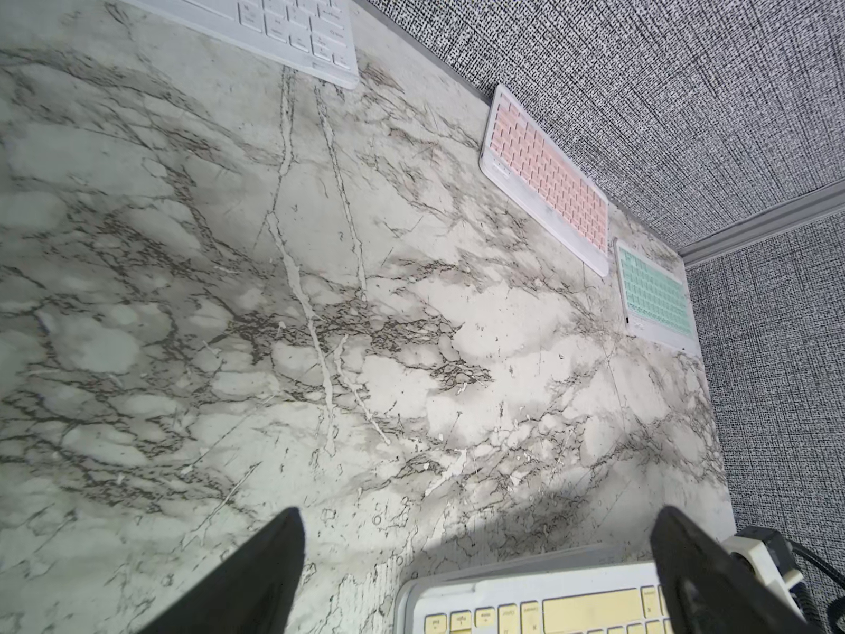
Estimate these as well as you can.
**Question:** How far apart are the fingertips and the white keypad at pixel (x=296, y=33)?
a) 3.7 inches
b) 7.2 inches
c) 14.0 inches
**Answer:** c

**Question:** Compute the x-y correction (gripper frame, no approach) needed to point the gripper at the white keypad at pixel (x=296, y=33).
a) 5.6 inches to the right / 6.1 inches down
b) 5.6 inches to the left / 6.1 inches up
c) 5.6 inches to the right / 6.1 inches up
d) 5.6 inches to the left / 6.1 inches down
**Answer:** b

